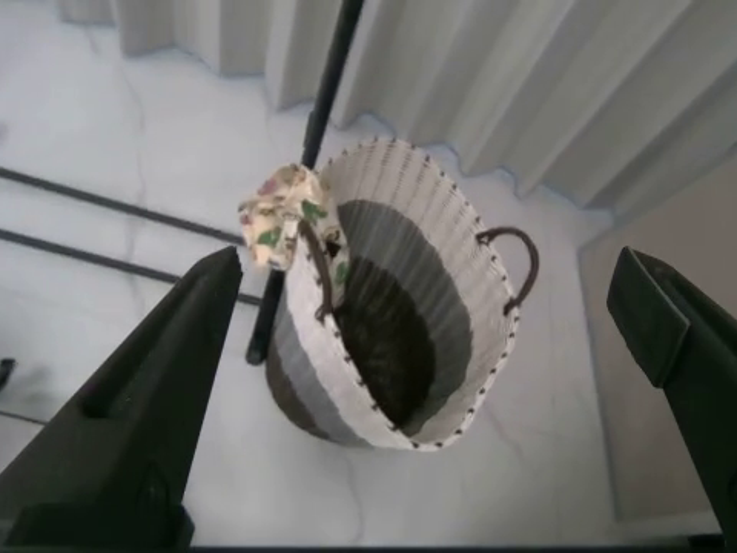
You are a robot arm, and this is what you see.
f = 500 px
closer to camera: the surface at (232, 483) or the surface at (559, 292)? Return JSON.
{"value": "surface at (232, 483)"}
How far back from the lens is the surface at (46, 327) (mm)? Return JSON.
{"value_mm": 968}
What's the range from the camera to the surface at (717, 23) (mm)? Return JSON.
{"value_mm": 1089}
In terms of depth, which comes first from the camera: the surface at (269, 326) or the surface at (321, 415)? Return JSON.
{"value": "surface at (321, 415)"}
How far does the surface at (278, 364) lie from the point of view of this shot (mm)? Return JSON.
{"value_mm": 906}
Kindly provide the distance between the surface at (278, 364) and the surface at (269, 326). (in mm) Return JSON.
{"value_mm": 178}
